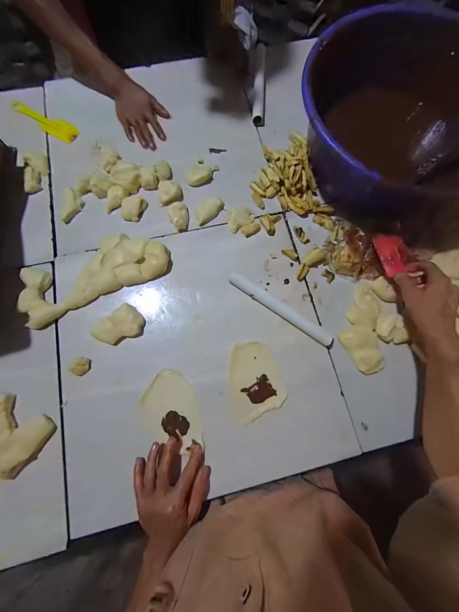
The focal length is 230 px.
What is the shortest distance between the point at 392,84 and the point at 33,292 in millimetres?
923

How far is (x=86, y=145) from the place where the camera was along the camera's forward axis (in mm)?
555

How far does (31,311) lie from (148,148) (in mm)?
437

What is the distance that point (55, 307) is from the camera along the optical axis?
17.16 inches

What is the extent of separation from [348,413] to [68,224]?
0.685 m

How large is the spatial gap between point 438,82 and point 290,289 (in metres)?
0.568

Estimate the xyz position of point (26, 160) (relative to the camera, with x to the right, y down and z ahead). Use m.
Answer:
(-0.448, -0.322, 0.509)

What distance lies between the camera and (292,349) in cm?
44.5

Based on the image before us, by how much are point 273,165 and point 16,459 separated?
726 mm

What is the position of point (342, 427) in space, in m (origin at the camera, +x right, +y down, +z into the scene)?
(0.203, 0.219, 0.412)

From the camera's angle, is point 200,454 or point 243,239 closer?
point 200,454

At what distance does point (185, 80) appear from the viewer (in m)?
0.540

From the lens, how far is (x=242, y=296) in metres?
0.453

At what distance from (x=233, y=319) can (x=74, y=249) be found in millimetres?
366

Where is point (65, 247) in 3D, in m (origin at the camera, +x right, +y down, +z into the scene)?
(-0.348, -0.125, 0.486)

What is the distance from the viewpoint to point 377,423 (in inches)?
16.23

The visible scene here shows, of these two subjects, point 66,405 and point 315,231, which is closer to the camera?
point 66,405

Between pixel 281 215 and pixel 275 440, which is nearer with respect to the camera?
pixel 275 440

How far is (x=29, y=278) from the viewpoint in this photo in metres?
0.434

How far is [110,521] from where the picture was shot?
387mm

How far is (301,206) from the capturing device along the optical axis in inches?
19.77
